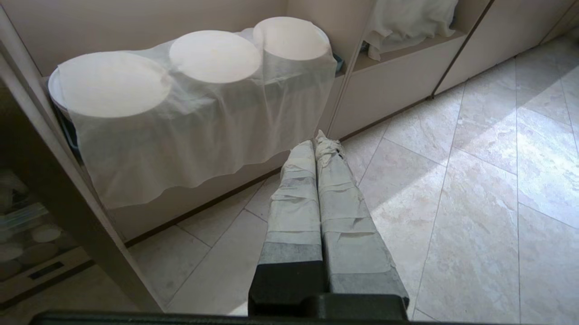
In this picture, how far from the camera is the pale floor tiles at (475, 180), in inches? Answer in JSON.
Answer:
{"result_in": 55.6}
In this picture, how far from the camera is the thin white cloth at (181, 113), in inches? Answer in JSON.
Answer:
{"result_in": 27.9}
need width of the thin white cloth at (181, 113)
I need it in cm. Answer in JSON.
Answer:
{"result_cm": 42.9}
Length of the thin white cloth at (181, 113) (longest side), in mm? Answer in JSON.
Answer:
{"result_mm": 746}
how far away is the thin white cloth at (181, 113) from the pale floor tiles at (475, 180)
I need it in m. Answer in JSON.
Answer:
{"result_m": 1.374}
